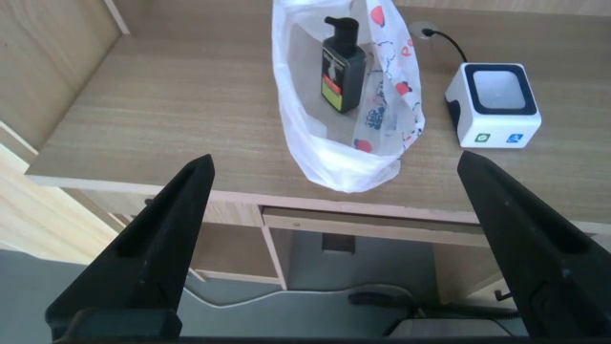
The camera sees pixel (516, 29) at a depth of 24.4 inches.
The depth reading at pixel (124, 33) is 23.7 inches.
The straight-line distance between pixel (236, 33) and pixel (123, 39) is 8.4 inches.
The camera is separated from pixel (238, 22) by 24.7 inches.
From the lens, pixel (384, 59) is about 19.0 inches away.
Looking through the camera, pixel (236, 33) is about 23.9 inches away.
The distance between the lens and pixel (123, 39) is 23.3 inches.
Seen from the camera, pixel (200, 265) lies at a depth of 37.5 inches.
